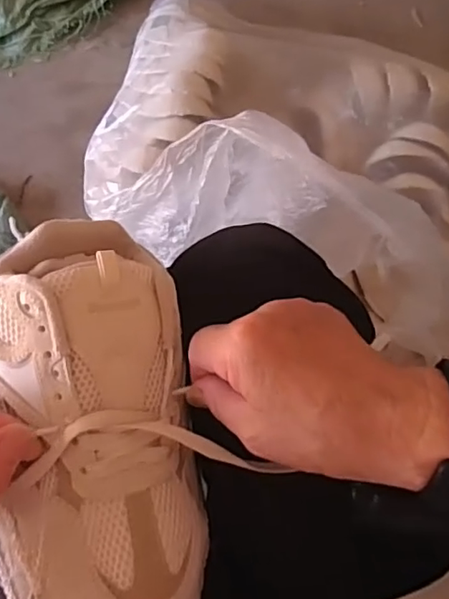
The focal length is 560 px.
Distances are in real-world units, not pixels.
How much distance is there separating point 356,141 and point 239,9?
43.5 cm

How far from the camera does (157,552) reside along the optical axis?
30.3 cm

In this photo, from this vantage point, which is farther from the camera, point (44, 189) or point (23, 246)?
point (44, 189)

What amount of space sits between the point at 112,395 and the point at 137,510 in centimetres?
5.7

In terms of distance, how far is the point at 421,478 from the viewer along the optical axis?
25.0cm

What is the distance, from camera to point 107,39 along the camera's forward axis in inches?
33.92

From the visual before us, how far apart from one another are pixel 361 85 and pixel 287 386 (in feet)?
1.726

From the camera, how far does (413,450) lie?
0.247 meters

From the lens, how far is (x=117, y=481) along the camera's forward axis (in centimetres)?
30.7

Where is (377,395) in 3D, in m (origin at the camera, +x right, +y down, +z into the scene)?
(0.064, 0.038, 0.256)

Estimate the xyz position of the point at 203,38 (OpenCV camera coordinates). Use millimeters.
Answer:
(-25, -323, 650)

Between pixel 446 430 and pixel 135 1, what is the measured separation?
0.860 m

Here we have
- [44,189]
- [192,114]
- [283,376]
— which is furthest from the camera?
[44,189]

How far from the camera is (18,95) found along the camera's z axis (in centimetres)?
83.0

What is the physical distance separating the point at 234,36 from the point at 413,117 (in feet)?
0.792

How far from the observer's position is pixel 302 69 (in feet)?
2.197

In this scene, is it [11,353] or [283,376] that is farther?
[11,353]

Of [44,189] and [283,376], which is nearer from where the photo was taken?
[283,376]

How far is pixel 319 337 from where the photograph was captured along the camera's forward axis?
274 millimetres

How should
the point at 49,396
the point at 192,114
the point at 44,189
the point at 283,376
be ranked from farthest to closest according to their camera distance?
the point at 44,189, the point at 192,114, the point at 49,396, the point at 283,376

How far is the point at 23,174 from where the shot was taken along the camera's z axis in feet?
2.633

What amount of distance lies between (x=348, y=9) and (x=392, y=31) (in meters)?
0.087

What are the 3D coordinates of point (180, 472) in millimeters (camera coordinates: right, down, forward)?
(-25, 91, 331)
